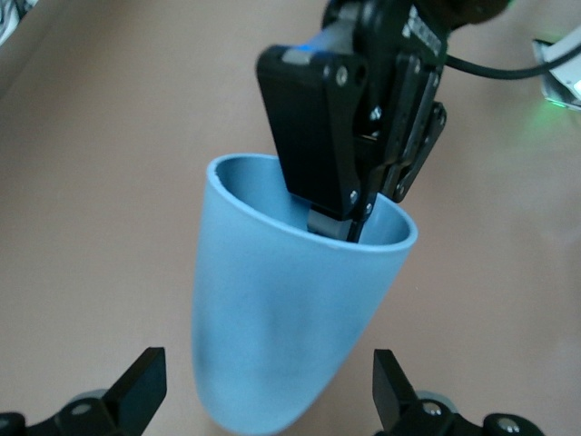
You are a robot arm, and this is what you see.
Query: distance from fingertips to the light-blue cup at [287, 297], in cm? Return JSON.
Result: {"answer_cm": 2.9}
